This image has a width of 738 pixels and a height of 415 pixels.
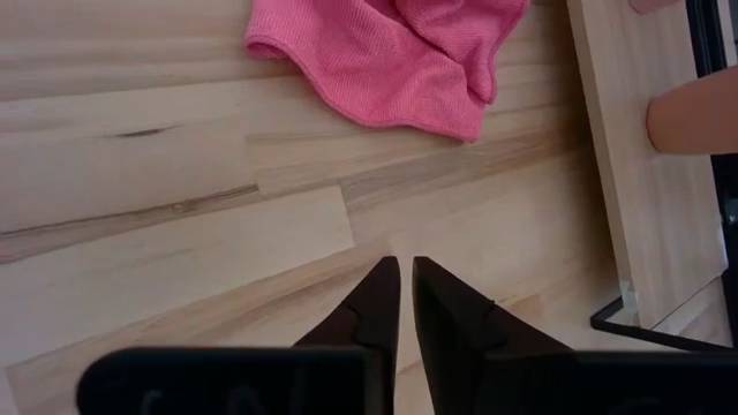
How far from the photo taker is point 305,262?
22.8cm

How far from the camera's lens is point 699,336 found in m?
0.495

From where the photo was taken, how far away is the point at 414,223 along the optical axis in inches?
10.56

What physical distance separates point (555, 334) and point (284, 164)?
0.946 feet

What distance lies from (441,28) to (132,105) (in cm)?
19.1

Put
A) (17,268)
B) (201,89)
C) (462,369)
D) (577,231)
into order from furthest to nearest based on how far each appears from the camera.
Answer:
1. (577,231)
2. (201,89)
3. (17,268)
4. (462,369)

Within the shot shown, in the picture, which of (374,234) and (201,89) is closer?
(201,89)

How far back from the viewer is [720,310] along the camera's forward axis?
20.81 inches

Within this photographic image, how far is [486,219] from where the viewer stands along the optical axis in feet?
0.995

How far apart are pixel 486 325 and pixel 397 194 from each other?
200 mm

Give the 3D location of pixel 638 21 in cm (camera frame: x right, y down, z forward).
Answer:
(25.4, -18.1, 35.1)

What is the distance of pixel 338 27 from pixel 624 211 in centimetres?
28.6

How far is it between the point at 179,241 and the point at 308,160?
0.086m

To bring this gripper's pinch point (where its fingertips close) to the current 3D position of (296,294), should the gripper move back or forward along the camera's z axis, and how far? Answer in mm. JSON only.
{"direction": "forward", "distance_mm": 115}

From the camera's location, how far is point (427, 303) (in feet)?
0.281

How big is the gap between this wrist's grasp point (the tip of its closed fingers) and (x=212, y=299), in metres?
0.136

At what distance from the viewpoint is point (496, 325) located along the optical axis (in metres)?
0.065

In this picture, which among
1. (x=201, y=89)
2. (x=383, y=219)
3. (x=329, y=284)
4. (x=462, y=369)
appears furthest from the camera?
(x=383, y=219)

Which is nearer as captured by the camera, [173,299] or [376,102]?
[173,299]

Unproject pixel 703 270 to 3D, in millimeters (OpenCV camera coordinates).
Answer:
(351, 62, 390)

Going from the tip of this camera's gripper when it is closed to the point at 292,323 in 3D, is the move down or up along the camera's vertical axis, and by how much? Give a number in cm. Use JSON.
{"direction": "down", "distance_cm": 4.8}

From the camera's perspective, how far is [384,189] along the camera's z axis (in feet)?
0.844

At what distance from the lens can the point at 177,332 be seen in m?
0.192

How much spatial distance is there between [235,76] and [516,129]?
23.3 centimetres

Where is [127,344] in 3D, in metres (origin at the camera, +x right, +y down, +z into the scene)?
(-0.120, 0.065, 0.182)

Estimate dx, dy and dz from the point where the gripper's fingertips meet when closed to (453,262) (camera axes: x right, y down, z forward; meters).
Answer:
(0.053, 0.020, 0.176)

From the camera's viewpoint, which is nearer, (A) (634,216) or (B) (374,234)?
(B) (374,234)
